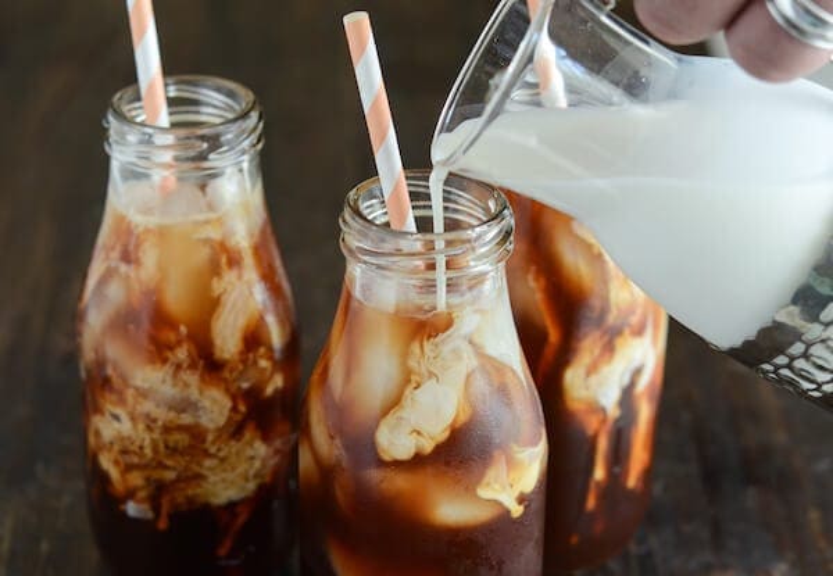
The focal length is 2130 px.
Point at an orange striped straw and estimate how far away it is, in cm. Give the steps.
Location: (378, 118)
Endpoints: (353, 13), (406, 229)
Size in pixels = sqrt((406 - 353)^2 + (229 - 13)^2) = 222 px
Real size: about 5.8 cm
Distance = focal length * real size / size in pixels = 2130 * 5.8 / 222 = 55.6 cm
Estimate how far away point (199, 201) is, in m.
0.611
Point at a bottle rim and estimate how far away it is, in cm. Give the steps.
Location: (424, 247)
Endpoints: (342, 229), (512, 228)
Size in pixels = sqrt((512 - 342)^2 + (229 - 228)^2) = 170 px
Real size: about 4.4 cm
Distance = focal length * real size / size in pixels = 2130 * 4.4 / 170 = 55.1 cm
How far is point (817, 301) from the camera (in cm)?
54.5
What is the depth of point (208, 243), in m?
0.612
